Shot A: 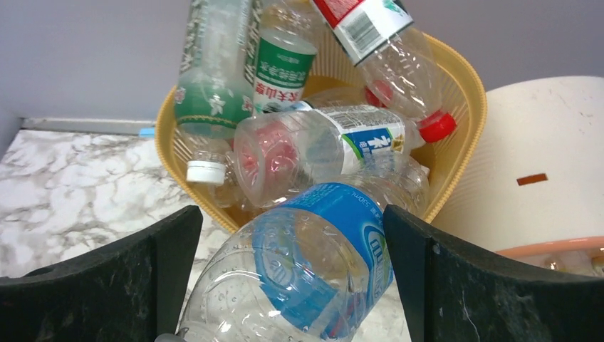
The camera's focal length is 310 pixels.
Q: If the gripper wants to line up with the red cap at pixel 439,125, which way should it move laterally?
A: Right
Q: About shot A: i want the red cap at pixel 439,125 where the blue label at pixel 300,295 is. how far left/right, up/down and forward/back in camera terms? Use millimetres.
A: 122mm to the left / 85mm down / 173mm back
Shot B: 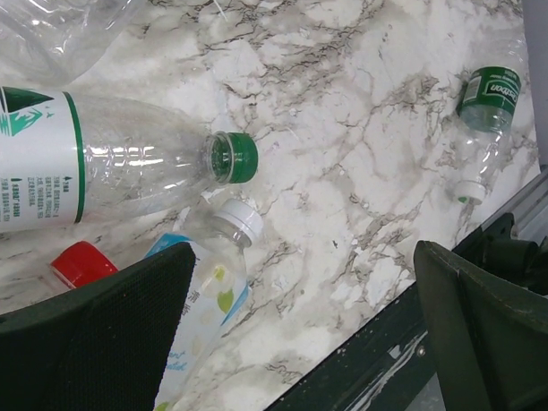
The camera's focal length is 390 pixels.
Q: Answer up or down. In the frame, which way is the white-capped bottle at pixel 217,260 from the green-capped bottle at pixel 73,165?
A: Down
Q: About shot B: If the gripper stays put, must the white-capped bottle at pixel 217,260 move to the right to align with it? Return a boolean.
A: True
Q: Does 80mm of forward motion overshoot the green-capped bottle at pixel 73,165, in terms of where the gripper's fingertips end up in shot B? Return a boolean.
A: True
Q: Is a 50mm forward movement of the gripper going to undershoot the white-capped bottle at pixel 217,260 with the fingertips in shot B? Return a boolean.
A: False
